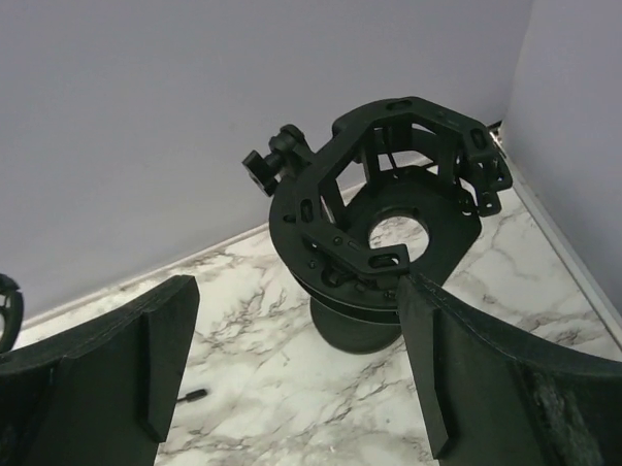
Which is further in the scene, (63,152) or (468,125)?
(63,152)

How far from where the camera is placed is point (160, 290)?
122mm

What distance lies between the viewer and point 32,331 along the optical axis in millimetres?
541

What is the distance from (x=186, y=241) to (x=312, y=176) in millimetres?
355

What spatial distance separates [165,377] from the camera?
11.5 centimetres

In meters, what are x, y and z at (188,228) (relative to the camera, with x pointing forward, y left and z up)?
(0.488, 0.148, 0.006)

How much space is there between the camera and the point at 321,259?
0.596ft

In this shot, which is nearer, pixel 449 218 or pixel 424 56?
pixel 449 218

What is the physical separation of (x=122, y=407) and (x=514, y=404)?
0.080 metres

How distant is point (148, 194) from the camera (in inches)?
16.43

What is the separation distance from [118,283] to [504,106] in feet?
1.769

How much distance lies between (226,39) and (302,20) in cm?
5.9

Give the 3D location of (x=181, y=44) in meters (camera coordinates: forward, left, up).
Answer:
(0.290, 0.094, 0.136)

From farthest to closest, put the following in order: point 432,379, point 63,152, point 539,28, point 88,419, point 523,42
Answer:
point 523,42, point 539,28, point 63,152, point 432,379, point 88,419

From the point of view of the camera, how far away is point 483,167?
188 millimetres

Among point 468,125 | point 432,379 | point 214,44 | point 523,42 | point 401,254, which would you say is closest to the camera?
point 432,379

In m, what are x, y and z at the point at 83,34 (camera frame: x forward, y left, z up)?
(0.263, 0.150, 0.131)

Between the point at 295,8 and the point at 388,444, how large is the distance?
39.0 centimetres

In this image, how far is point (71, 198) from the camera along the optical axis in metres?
0.388

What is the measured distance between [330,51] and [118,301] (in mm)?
409

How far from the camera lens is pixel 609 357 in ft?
1.219

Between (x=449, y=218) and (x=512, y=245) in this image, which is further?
(x=512, y=245)

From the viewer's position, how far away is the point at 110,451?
85 millimetres
